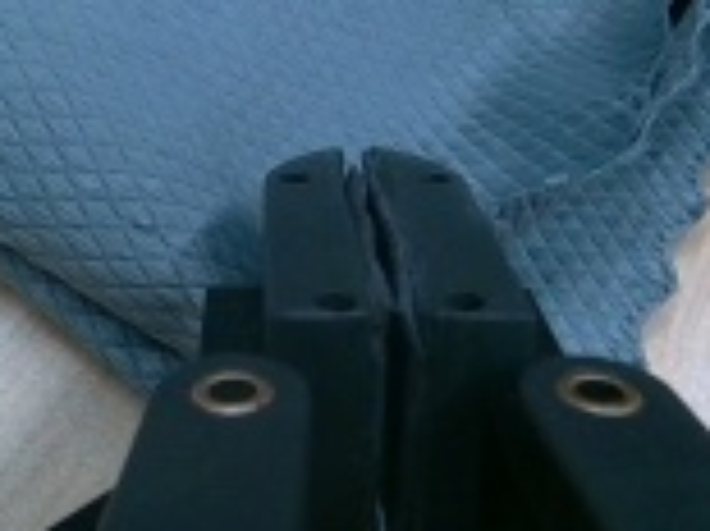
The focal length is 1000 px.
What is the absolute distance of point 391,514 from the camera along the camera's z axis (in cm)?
8.2

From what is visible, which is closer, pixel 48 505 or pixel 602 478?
pixel 602 478

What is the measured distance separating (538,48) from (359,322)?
0.211 ft

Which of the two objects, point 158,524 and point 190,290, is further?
point 190,290

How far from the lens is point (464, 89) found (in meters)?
0.122

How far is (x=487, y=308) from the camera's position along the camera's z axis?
0.077 metres

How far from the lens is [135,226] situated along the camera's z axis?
9.5cm

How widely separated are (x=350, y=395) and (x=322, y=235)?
0.053 ft

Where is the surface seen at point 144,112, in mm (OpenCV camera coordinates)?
(-22, -16, 101)

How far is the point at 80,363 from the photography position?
0.103m

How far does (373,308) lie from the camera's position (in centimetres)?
7.8

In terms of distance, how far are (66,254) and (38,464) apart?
2.7cm

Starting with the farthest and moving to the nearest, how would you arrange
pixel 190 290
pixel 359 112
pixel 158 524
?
pixel 359 112 > pixel 190 290 > pixel 158 524

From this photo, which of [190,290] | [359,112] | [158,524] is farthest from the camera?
[359,112]

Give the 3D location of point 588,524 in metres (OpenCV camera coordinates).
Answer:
(0.013, 0.015, 0.061)

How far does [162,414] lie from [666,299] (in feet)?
0.239

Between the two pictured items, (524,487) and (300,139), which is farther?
(300,139)

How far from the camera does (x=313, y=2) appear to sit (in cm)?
12.3

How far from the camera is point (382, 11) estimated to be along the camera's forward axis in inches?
4.96

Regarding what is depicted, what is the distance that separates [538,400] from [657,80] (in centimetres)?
6.5

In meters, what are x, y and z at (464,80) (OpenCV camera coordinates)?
(0.013, -0.023, 0.123)

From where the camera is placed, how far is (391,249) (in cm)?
8.7
